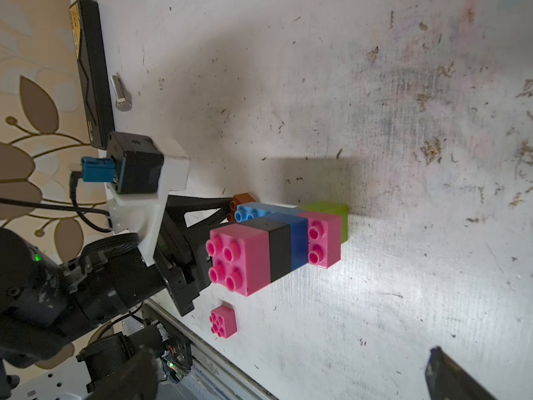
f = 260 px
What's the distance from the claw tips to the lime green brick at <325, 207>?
About 13.9 cm.

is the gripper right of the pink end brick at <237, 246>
Yes

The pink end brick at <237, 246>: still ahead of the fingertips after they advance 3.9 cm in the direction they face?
Yes

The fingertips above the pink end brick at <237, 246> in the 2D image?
No.

